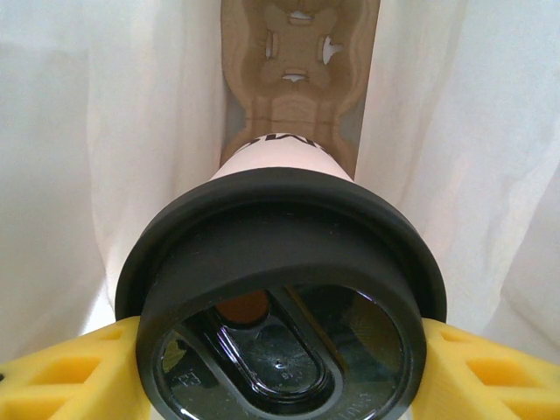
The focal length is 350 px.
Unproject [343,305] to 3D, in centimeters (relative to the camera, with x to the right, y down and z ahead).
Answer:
(1.5, 2.1, 7.4)

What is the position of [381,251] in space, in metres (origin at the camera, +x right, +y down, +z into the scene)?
(0.024, 0.009, 0.078)

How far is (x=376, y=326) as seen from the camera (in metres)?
0.075

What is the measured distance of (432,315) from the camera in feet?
0.303

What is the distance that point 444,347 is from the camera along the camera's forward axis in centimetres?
7.5

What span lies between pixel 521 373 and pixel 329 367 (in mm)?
39

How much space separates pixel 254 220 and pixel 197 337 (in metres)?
0.028

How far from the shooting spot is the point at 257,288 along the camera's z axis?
0.213 feet

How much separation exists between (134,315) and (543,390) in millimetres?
92

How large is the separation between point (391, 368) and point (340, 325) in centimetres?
1.6

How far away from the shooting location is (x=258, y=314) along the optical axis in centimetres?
7.7

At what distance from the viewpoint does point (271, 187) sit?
75mm

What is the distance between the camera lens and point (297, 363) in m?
0.082

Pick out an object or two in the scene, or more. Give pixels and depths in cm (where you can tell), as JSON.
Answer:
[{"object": "brown cardboard carrier", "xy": [297, 96]}, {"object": "takeout coffee", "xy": [280, 254], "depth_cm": 6.7}]

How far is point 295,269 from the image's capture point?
64 millimetres
